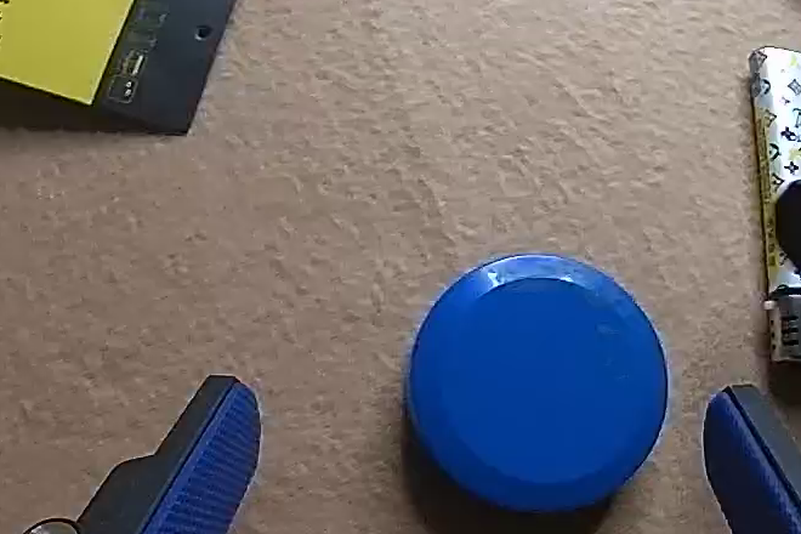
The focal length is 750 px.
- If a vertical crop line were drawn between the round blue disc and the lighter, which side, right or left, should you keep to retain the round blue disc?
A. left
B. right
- A
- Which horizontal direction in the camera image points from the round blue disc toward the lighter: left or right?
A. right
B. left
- A
